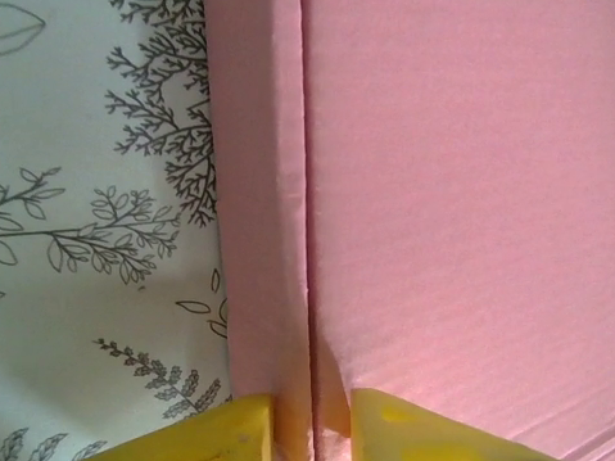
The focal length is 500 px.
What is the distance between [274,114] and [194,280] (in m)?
0.040

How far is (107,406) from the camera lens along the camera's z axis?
96 millimetres

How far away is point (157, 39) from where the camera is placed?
3.45 inches

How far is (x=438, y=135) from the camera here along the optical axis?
0.323 feet

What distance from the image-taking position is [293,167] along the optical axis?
8.1 cm

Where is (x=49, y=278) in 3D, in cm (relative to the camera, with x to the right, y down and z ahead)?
(-4.5, 0.8, 8.6)

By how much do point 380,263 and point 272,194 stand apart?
26 mm

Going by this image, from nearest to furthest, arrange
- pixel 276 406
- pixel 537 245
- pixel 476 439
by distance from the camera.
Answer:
pixel 476 439 < pixel 276 406 < pixel 537 245

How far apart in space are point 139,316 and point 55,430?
1.00 inches

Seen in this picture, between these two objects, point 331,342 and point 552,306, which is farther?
point 552,306

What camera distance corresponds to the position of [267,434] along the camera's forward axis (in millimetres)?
77

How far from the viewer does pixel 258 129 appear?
8.2 cm

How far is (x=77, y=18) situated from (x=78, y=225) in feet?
0.112

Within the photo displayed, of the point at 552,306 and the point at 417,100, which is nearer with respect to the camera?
the point at 417,100

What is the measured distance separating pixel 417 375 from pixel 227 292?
0.043 m

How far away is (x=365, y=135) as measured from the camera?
8.8 cm

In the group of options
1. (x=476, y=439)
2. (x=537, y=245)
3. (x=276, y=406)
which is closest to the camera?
(x=476, y=439)

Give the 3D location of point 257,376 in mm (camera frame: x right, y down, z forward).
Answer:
(-10, 29, 98)

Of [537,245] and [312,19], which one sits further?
[537,245]

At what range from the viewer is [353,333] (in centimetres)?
9.2

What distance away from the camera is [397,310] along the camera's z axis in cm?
9.8

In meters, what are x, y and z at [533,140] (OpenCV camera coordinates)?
(0.052, -0.021, 0.116)
